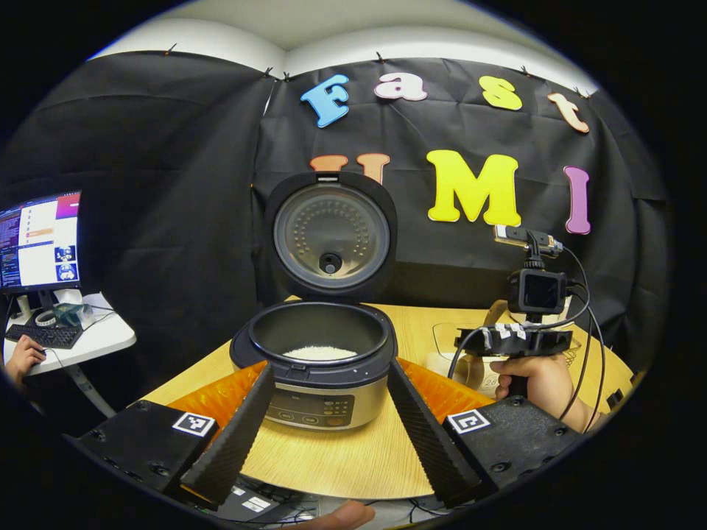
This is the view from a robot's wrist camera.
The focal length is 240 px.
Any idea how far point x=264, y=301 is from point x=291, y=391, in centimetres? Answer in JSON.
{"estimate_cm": 85.9}
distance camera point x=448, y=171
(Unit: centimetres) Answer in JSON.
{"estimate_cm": 69.1}
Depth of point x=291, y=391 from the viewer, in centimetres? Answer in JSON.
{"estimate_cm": 18.6}
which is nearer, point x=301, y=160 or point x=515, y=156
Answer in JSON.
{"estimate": "point x=515, y=156"}
